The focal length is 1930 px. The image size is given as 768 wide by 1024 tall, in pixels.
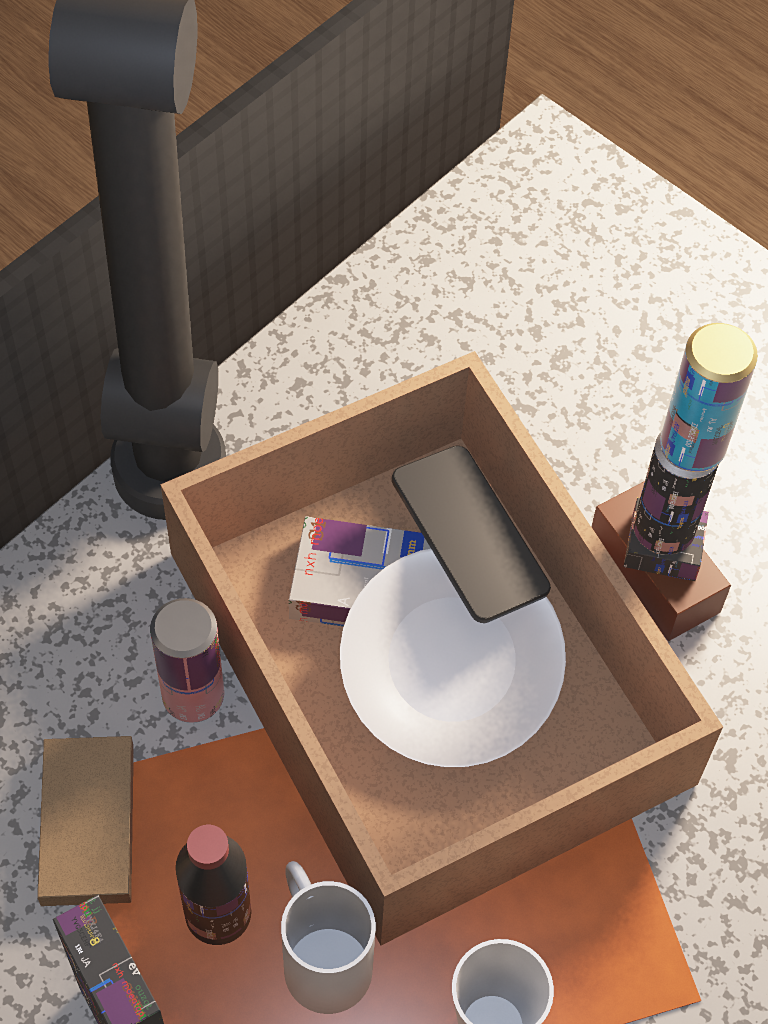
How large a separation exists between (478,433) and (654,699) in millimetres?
297

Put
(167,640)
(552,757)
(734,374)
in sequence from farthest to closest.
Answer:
1. (552,757)
2. (167,640)
3. (734,374)

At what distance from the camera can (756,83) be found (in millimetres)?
3023

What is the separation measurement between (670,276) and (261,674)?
62.7 cm

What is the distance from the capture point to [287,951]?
1.423 meters

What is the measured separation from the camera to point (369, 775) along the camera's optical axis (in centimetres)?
160.4

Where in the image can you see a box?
[86, 821]

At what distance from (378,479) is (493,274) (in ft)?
0.862

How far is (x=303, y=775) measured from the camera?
1542mm

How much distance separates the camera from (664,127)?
2973mm

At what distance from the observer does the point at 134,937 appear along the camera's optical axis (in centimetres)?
153.3

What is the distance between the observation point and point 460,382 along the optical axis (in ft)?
5.533

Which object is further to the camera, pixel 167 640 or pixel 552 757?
pixel 552 757

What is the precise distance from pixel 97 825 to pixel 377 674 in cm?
26.1

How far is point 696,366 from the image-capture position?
4.608ft

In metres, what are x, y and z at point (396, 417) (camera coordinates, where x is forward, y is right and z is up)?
(1.681, 0.011, 0.083)

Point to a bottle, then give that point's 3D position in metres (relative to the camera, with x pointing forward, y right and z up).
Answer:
[213,886], at (1.429, -0.127, -0.278)

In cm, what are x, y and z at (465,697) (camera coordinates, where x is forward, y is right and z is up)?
(161.3, 6.8, -15.5)

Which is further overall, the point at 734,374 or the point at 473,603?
the point at 473,603
